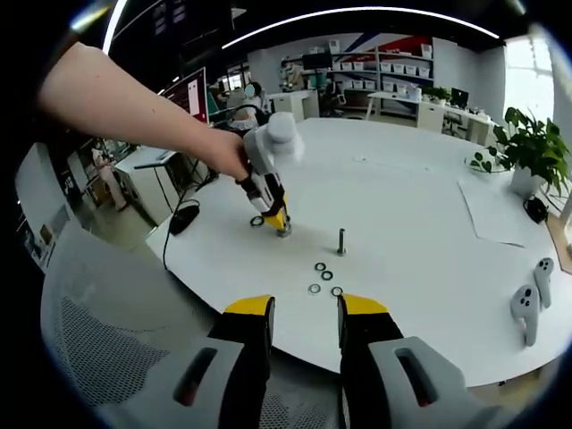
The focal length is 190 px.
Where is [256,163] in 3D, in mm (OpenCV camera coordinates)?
(-57, -68, 245)

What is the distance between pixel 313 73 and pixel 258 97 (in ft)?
8.659

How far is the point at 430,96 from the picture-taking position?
2129 mm

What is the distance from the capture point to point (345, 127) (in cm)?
92.0

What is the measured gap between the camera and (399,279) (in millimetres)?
267

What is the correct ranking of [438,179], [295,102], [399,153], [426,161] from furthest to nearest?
[295,102] > [399,153] > [426,161] > [438,179]

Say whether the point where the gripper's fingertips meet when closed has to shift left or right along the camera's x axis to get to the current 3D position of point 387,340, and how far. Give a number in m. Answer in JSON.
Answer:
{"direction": "right", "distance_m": 0.026}

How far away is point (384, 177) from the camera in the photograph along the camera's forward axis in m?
0.500

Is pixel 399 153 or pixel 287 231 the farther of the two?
pixel 399 153

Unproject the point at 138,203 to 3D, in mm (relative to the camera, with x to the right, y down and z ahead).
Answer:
(-2497, -160, 2139)

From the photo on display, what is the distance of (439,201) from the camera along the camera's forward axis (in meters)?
0.390

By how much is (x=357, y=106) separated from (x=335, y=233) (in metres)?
5.242

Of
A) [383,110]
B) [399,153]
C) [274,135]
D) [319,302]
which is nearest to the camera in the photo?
[274,135]

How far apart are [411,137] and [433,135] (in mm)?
200

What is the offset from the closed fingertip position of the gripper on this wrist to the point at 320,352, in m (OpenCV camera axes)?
(0.017, 0.132, 0.076)

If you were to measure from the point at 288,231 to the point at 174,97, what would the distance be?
81.4cm

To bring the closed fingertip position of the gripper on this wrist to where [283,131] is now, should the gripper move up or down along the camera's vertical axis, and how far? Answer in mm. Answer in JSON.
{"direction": "up", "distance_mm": 153}

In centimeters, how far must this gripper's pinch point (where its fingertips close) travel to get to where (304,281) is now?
17.8

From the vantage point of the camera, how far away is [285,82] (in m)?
4.098

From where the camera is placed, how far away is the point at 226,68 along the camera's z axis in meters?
4.229

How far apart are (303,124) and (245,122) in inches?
56.28

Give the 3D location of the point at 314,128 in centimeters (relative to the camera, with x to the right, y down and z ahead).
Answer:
(8.1, -46.5, 95.5)

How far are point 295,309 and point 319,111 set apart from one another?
14.168ft

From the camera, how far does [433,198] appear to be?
40.1 centimetres

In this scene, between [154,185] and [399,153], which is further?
[154,185]

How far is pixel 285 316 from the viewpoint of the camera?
0.253m

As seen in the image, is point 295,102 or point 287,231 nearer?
point 287,231
